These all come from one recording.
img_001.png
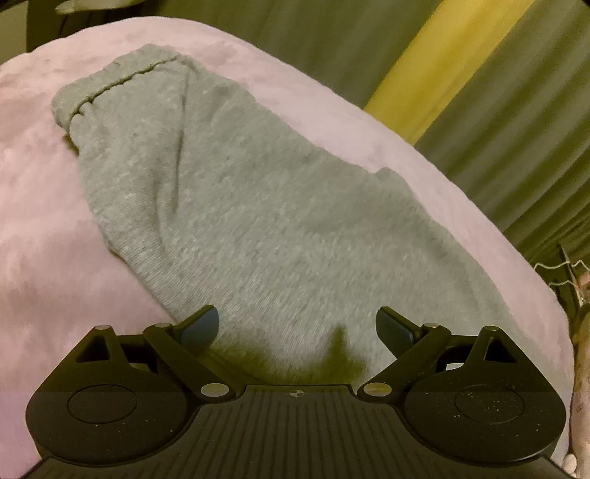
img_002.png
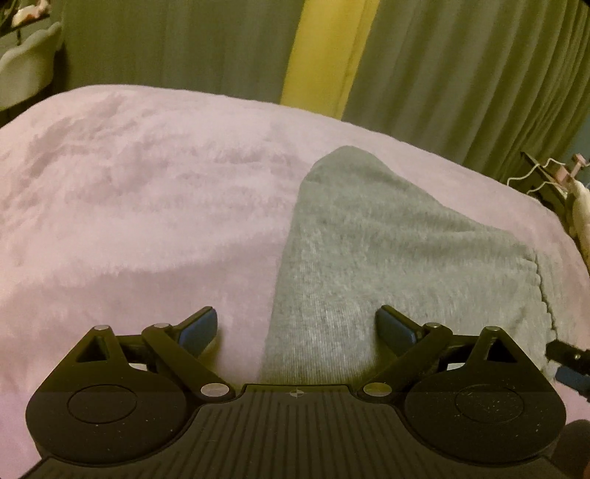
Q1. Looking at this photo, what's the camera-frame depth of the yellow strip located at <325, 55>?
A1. 34.8 in, roughly.

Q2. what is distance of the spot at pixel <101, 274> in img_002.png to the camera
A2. Depth: 7.3 in.

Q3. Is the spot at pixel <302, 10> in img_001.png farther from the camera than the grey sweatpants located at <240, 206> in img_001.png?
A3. yes

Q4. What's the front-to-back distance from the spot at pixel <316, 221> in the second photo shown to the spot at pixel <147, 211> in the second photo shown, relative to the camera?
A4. The gap is 1.4 in.

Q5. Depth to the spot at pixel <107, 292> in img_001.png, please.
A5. Looks like 5.5 in.

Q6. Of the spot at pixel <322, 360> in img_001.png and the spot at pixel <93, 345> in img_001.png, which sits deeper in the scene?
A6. The spot at pixel <322, 360> in img_001.png is farther.

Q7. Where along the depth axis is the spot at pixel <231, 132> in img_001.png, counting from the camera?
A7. Maybe 8.9 in.

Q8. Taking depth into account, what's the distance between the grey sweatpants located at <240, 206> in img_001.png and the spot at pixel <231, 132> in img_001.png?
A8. Estimated: 2.9 in.

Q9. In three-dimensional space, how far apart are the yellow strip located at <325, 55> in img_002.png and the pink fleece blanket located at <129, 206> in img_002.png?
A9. Roughly 38.9 in.

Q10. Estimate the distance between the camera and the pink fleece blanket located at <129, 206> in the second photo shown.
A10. Approximately 9.5 in.

